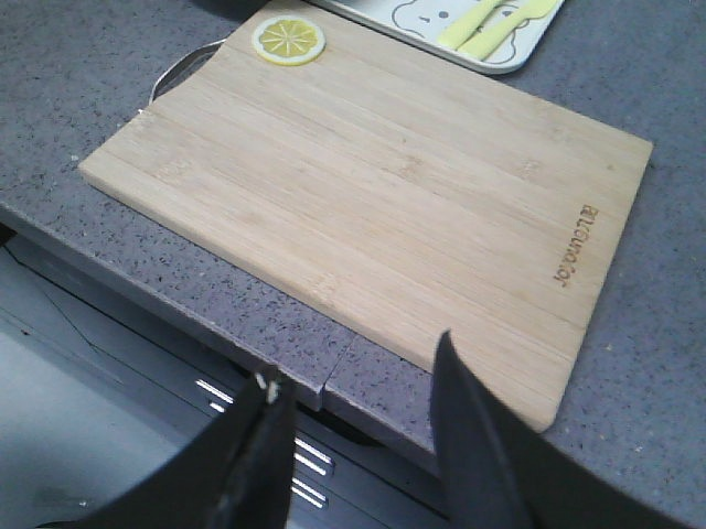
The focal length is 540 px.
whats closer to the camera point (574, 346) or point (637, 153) point (574, 346)
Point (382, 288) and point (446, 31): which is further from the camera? point (446, 31)
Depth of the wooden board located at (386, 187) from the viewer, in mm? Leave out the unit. 366
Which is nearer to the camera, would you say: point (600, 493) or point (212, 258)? point (600, 493)
